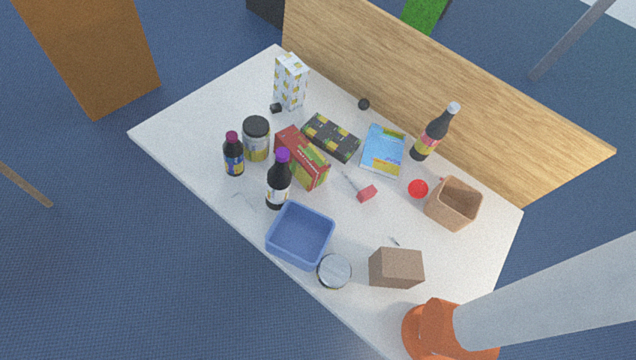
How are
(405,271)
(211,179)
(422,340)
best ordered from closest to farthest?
(422,340) → (405,271) → (211,179)

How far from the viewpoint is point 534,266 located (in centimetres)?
162.2

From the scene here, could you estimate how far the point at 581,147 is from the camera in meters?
0.817

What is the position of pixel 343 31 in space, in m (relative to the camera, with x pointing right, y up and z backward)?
(0.088, 0.503, -1.042)

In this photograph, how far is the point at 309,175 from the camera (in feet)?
2.695

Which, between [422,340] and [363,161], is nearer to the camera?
[422,340]

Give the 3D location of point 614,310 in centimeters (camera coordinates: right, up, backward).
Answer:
(32.9, -14.5, -34.0)

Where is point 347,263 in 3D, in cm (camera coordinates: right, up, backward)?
(7.4, -20.8, -76.2)

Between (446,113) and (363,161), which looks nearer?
(446,113)

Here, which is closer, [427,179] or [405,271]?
[405,271]

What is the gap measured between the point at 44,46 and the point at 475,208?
169.1cm

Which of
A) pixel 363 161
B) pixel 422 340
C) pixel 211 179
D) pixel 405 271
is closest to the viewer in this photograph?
pixel 422 340

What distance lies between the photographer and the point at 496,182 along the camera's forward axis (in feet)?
3.443

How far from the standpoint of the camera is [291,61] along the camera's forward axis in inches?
36.53

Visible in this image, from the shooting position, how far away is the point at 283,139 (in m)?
0.853

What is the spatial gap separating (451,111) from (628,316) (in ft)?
1.991

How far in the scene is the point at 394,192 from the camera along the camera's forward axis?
3.081 ft

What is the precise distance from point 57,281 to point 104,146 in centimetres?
66.0

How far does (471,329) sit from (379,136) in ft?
2.064

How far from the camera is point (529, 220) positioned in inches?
69.78

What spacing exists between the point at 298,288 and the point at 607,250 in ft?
3.811

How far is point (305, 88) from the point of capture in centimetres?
98.4

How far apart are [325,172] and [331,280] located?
0.289m
